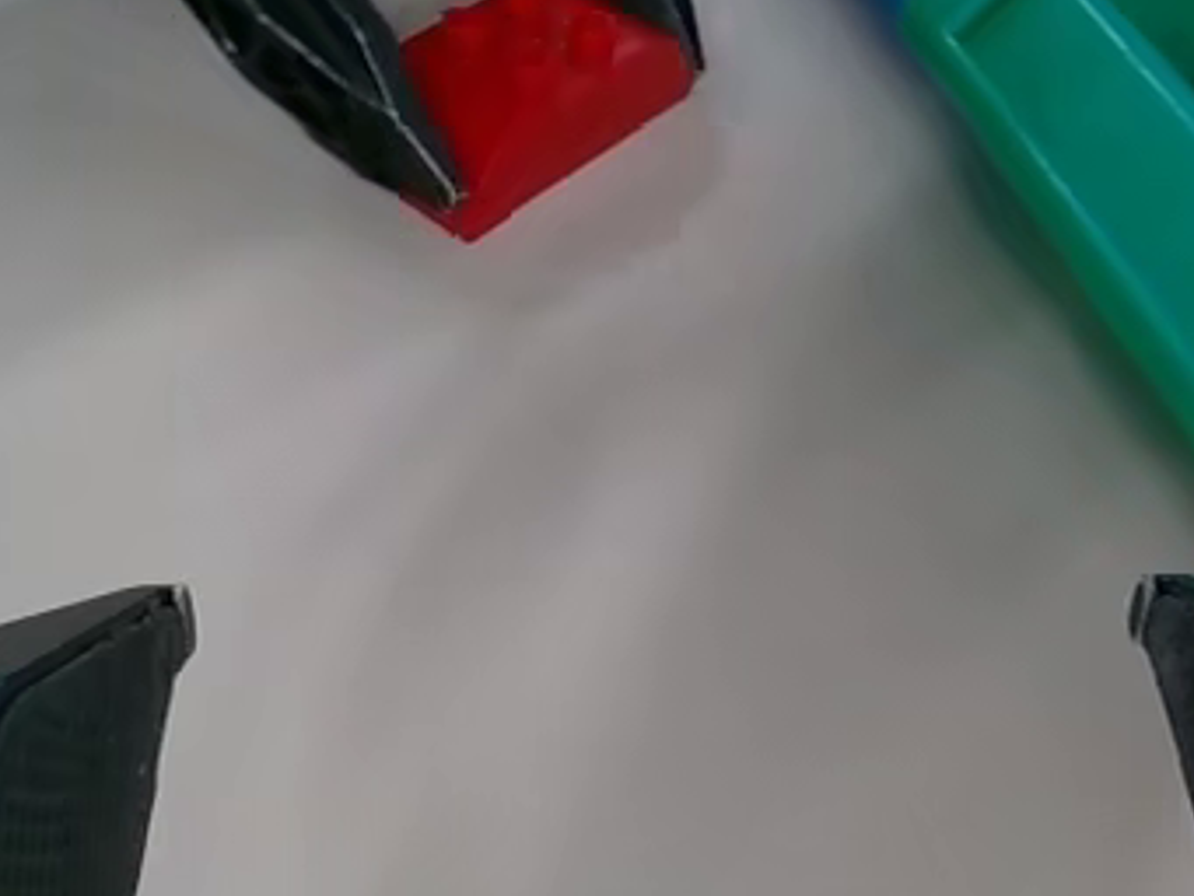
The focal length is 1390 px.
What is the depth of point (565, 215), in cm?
24.0
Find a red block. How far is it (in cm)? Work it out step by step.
Position in the image: (533, 78)
Edge pixels: (471, 6), (578, 166)
Apparent span = √((578 − 471)² + (166 − 6)²) = 192 px
Real span ≈ 3.3 cm
Distance from the camera = focal length × real span / apparent span = 1390 × 3.3 / 192 = 23.9 cm
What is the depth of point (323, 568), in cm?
19.5
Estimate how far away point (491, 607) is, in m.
0.193
